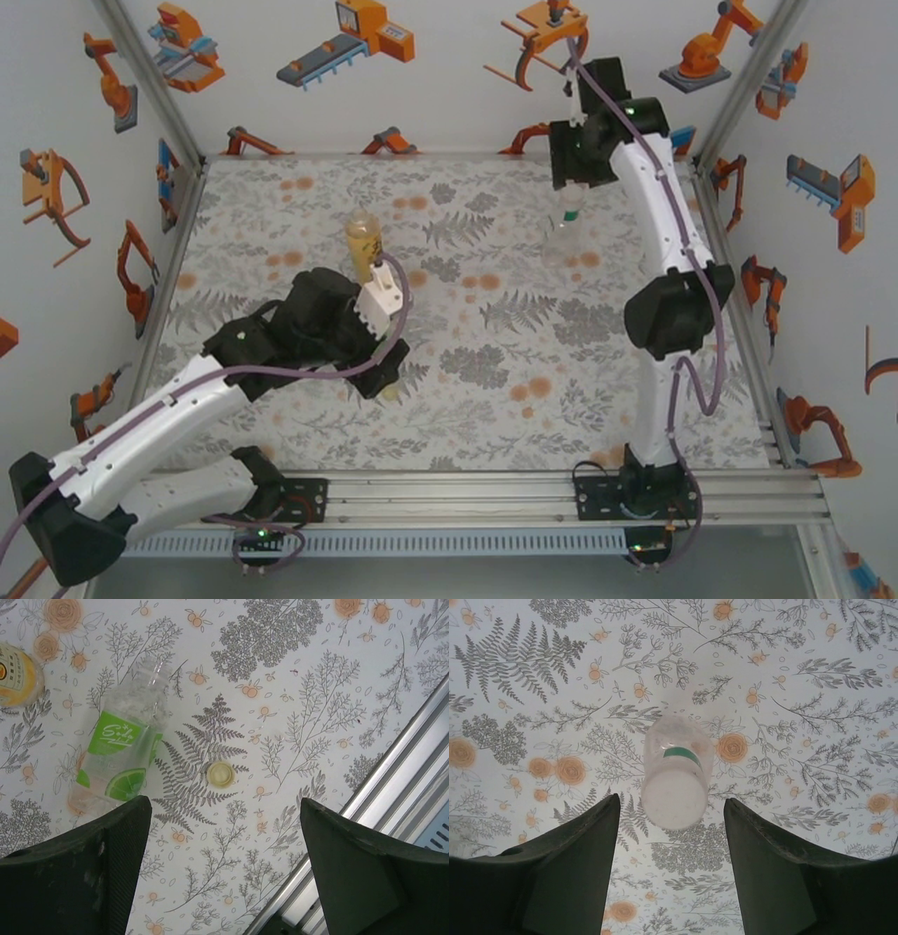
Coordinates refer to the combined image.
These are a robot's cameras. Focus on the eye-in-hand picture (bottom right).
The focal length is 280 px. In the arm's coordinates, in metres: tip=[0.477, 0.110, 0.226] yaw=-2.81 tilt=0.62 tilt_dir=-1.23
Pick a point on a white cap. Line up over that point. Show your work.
White cap: pixel (673, 799)
Going straight down, the gripper lands at: (671, 796)
Offset right in the image ≈ 0.002 m
Offset up in the image ≈ -0.002 m
Image right, in the arm's axes = (cos(yaw), sin(yaw)) = (cos(-2.81), sin(-2.81)) = (-0.946, -0.326)
Image up, in the arm's axes = (-sin(yaw), cos(yaw)) = (0.326, -0.946)
Move = offset right × image right + offset up × image up = 0.002 × (-0.946, -0.326) + (-0.002) × (0.326, -0.946) = (-0.003, 0.001) m
New position = tip + move = (0.477, 0.110) + (-0.003, 0.001) = (0.474, 0.111) m
Length of the move = √((-0.003)² + 0.001²) = 0.003 m
Lined up already (within 0.02 m)? 0.003 < 0.02, so yes
